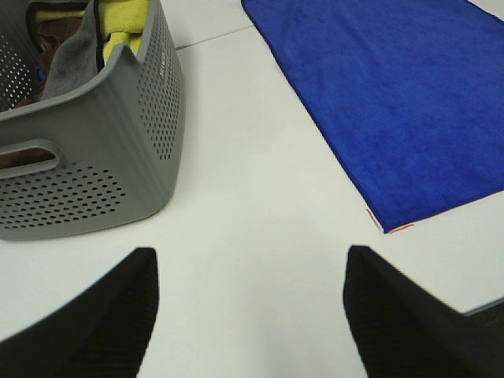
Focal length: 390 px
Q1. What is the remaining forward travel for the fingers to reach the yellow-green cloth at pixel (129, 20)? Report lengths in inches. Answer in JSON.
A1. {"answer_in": 16.2}

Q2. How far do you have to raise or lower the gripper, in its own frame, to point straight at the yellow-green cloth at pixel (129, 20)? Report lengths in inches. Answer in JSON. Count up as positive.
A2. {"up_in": 3.0}

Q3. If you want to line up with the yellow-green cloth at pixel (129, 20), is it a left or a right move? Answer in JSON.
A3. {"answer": "left"}

